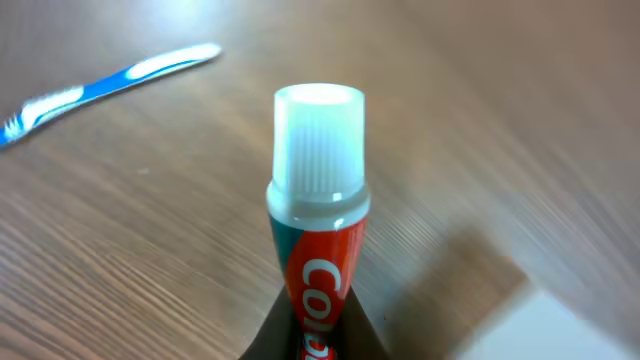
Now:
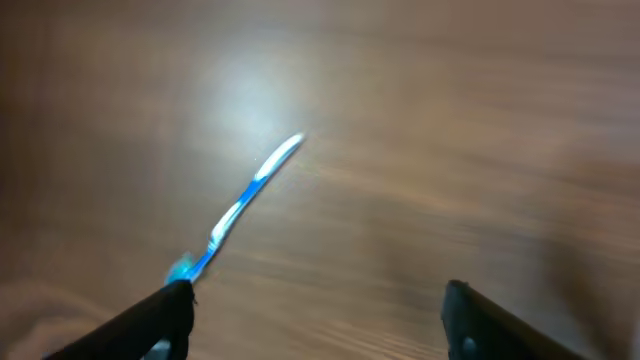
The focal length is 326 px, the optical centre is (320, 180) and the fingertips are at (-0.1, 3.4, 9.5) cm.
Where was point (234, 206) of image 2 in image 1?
[76, 91]
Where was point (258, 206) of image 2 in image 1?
[111, 106]
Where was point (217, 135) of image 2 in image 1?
out of view
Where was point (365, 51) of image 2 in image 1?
out of view
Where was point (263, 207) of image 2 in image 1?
[115, 109]
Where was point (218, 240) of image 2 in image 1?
[29, 128]
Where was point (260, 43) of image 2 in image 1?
out of view
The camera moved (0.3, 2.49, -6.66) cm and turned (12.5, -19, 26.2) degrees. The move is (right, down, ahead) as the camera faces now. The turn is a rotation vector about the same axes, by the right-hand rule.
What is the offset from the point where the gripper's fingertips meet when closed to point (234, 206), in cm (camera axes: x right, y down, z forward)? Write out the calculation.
Match in image 1: (76, 91)
Lens distortion: small
Without the rotation = (76, 91) rotated by (-12.5, 19, -26.2) degrees = (216, 246)
Shift in y = 246 - 206 = 40 px
Pixels from centre = 246 - 180 = 66 px
Depth = (focal length · move down - pixels from centre · move ahead) / shift = (326 · 2.49 - 66 · (-6.66)) / 40 = (811.74 - (-439.56)) / 40 = 1251.3 / 40 = 31.3 cm
Right of the camera = (x - centre x) · depth / focal length = (234 - 320) · 31.3 / 326 = -8.3 cm
Down from the camera = (y - centre y) · depth / focal length = (206 - 180) · 31.3 / 326 = 2.5 cm
From the fingertips = (right, down, depth) - fingertips = (-8.3, 2.5, 31.3) - (-0.1, 3.4, 9.5) = (-8.2, -0.9, 21.8) cm
Between the fingers? no
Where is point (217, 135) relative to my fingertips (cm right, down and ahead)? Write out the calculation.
Match in image 1: out of view, so can't triangulate
Depth by eye ≈ 30.9 cm
Right of the camera = (x - centre x) · depth / focal length = (217 - 320) · 30.9 / 326 = -9.8 cm
Down from the camera = (y - centre y) · depth / focal length = (135 - 180) · 30.9 / 326 = -4.3 cm
From the fingertips = (right, down, depth) - fingertips = (-9.8, -4.3, 30.9) - (-0.1, 3.4, 9.5) = (-9.7, -7.7, 21.4) cm
Between the fingers? no
